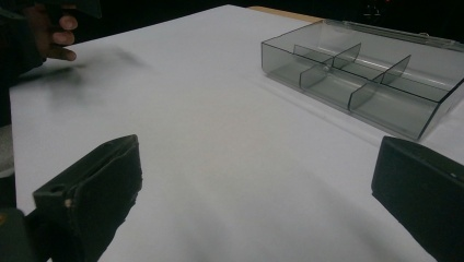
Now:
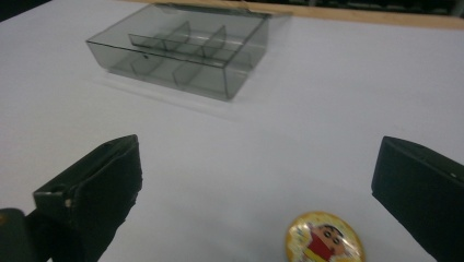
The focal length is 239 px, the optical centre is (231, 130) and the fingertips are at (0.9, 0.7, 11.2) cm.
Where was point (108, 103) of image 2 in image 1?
[264, 106]
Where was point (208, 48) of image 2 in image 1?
[389, 75]
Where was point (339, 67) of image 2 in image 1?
out of view
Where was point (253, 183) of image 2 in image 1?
out of view
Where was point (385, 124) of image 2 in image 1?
out of view
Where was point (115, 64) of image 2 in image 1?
[273, 70]
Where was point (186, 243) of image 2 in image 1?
out of view
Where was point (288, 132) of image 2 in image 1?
out of view
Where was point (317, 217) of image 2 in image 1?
out of view
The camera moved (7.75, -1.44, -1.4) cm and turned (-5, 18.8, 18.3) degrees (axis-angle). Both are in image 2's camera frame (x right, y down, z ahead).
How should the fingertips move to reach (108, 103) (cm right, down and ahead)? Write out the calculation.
Same point in image 1: (264, 106)
Lens distortion: small
With the camera's turn undone = (264, 106) rotated by (5, -18.8, -18.3) degrees = (173, 88)
Parallax in x = 173 − 108 = 65 px
Pixels from centre = 173 − 231 = -58 px
Depth = (focal length × move right − pixels from centre × move ahead) / parallax = (239 × 7.75 − (-58) × (-1.4)) / 65 = (1852.25 − 81.2) / 65 = 1771.05 / 65 = 27.2 cm
Right of the camera ≈ -14.1 cm
Down from the camera ≈ -3.2 cm
From the fingertips = (right, down, depth) − fingertips = (-14.1, -3.2, 27.2) − (0.9, 0.7, 11.2) = (-15.0, -3.9, 16.0) cm
Between the fingers? no
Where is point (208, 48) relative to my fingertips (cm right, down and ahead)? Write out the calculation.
Same point in image 1: (389, 75)
Lens distortion: small
With the camera's turn undone = (389, 75) rotated by (5, -18.8, -18.3) degrees = (273, 30)
Parallax in x = 273 − 208 = 65 px
Pixels from centre = 273 − 231 = 42 px
Depth = (focal length × move right − pixels from centre × move ahead) / parallax = (239 × 7.75 − 42 × (-1.4)) / 65 = (1852.25 − (-58.8)) / 65 = 1911.05 / 65 = 29.4 cm
Right of the camera = (x − centre x) × depth / focal length = (208 − 231) × 29.4 / 239 = -2.8 cm
Down from the camera = (y − centre y) × depth / focal length = (48 − 130) × 29.4 / 239 = -10.1 cm
From the fingertips = (right, down, depth) − fingertips = (-2.8, -10.1, 29.4) − (0.9, 0.7, 11.2) = (-3.7, -10.8, 18.2) cm
Between the fingers? no
